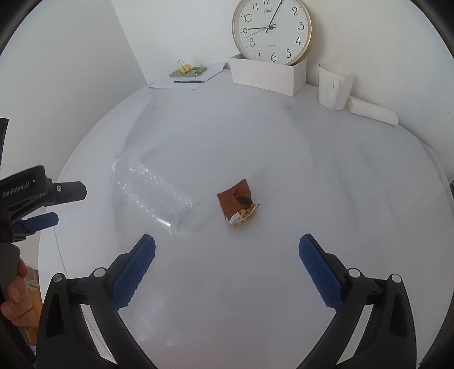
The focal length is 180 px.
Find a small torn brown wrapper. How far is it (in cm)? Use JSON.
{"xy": [238, 206], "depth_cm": 23.6}
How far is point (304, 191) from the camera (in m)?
0.249
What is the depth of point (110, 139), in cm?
45.3
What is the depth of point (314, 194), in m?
0.242
